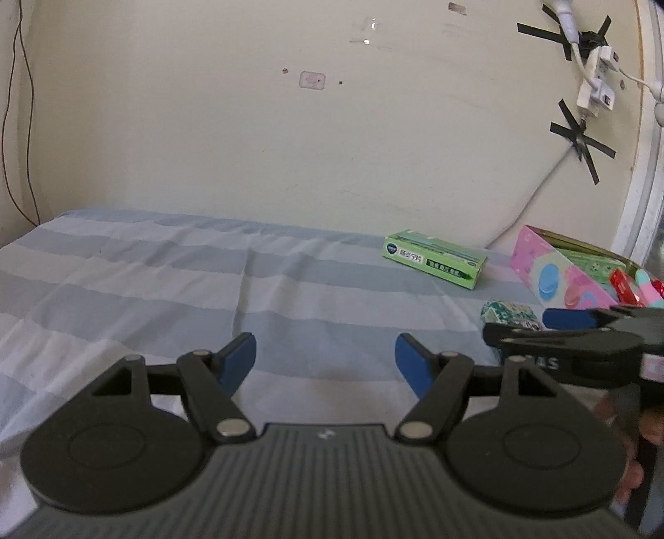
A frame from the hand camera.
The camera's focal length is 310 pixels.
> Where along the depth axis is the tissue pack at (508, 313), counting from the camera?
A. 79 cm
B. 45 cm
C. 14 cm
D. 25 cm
D. 25 cm
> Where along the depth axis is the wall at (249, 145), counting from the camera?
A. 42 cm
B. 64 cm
A. 42 cm
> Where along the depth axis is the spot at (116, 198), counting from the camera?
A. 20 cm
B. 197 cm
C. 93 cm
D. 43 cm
D. 43 cm
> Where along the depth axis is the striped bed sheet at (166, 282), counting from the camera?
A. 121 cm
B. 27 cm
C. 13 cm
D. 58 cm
B. 27 cm
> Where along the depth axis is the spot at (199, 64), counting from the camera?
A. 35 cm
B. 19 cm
A. 35 cm
